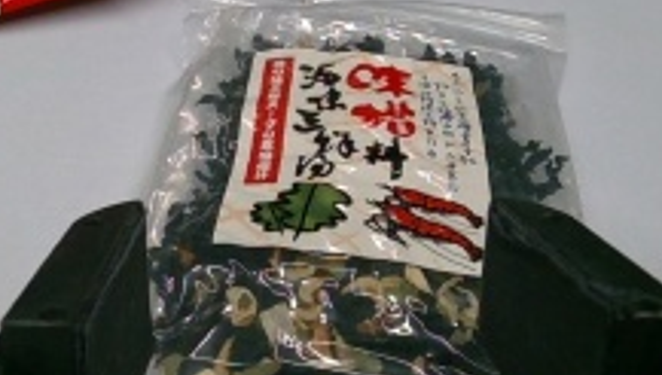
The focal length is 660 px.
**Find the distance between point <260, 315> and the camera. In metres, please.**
0.211

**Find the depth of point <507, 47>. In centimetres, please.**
34.2

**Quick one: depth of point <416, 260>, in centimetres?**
23.0

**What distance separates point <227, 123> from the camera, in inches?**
11.0

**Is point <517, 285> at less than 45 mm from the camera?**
nope

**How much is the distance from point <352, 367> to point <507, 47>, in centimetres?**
20.2

